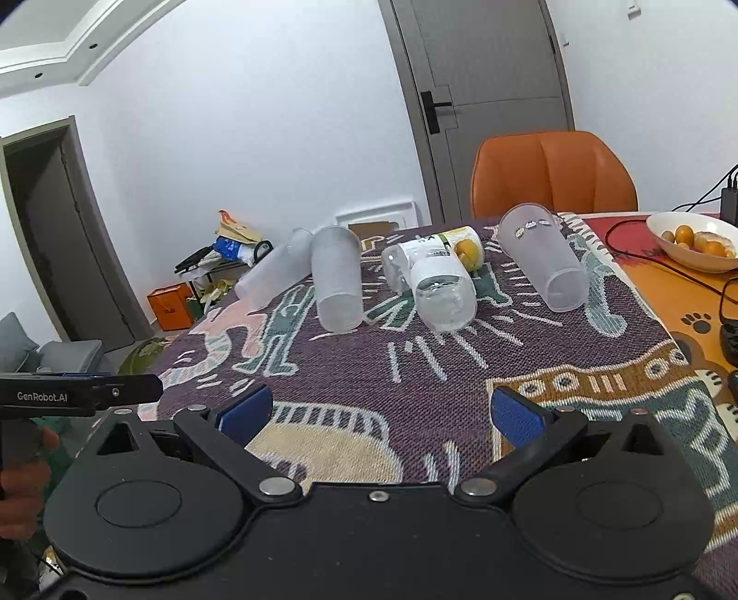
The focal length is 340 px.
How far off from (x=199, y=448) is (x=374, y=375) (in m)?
0.265

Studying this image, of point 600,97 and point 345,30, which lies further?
point 345,30

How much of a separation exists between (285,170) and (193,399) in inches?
69.93

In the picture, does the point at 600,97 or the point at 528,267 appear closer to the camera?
the point at 528,267

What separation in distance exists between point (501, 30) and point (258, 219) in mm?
1803

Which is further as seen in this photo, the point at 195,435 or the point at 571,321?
the point at 571,321

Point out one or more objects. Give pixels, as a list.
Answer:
- dark doorway (55, 230)

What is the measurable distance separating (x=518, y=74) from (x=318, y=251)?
163.9 cm

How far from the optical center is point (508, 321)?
341 mm

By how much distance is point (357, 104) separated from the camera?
161.6 centimetres

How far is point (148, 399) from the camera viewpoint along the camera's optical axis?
17.7 cm

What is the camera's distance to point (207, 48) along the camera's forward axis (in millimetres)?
1483

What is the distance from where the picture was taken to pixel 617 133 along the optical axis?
3.376ft

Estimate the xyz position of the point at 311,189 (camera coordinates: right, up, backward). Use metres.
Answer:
(-0.387, 0.667, -1.891)

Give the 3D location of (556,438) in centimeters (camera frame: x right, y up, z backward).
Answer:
(4.3, -3.2, -7.1)

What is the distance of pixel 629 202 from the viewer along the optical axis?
2.273 feet

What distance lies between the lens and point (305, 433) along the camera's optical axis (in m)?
0.277

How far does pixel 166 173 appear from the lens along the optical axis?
1923mm
